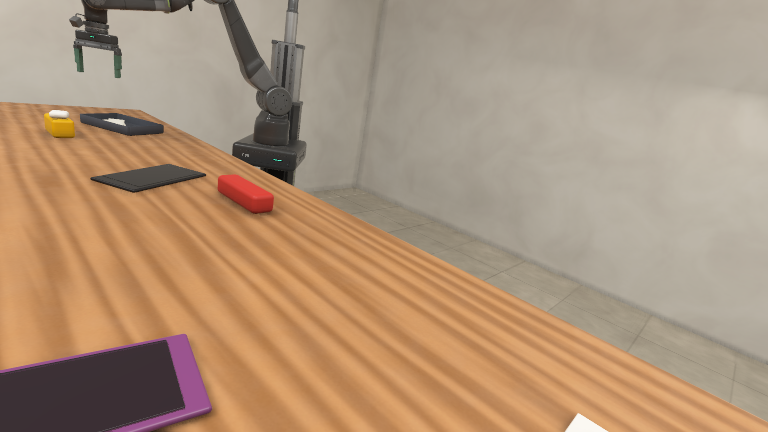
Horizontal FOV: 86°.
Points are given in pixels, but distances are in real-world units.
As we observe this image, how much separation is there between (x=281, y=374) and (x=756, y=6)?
3.01 metres

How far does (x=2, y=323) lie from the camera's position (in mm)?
504

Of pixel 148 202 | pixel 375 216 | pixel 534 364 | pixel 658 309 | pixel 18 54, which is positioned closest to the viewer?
pixel 534 364

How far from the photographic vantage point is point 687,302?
256.4 cm

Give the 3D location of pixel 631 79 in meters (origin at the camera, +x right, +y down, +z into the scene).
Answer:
(1.581, -0.872, 2.618)

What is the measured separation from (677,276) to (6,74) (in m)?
4.07

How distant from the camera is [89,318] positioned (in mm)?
539

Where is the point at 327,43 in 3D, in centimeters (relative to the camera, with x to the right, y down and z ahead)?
(-49.7, -151.7, 360.4)

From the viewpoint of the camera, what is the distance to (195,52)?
2854 millimetres

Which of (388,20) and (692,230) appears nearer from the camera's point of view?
(692,230)

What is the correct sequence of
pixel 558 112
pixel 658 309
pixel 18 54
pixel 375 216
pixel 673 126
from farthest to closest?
pixel 375 216 → pixel 558 112 → pixel 658 309 → pixel 673 126 → pixel 18 54

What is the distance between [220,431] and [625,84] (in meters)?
3.01

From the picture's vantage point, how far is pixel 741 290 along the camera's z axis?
7.807ft

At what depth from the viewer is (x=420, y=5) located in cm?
362.2

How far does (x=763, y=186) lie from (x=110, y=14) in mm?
3872

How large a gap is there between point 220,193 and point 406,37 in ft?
10.41

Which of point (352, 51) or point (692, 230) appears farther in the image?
point (352, 51)

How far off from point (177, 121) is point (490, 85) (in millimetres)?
2376

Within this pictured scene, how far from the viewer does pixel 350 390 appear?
496mm

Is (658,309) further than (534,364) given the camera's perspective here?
Yes

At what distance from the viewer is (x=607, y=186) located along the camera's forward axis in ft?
9.15

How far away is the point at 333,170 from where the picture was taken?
13.655ft

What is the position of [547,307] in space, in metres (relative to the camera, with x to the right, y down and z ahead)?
(1.021, 0.571, 2.559)
